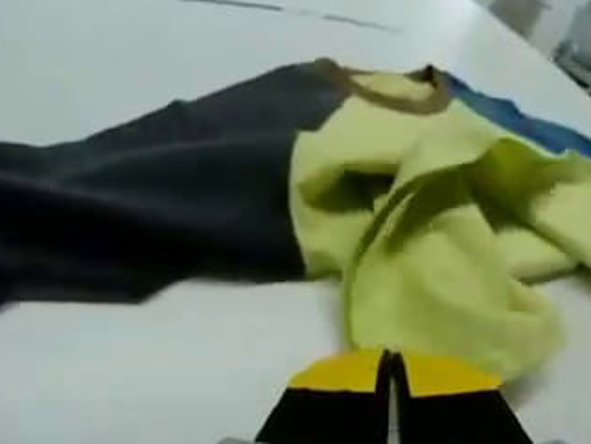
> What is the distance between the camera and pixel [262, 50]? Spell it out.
Thirty-one centimetres
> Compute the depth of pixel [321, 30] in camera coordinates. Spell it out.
Thirty-seven centimetres
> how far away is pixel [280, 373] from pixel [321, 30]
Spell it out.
Thirty-five centimetres
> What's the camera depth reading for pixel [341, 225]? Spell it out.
Nineteen centimetres
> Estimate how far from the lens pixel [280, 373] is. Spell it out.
Fifteen centimetres
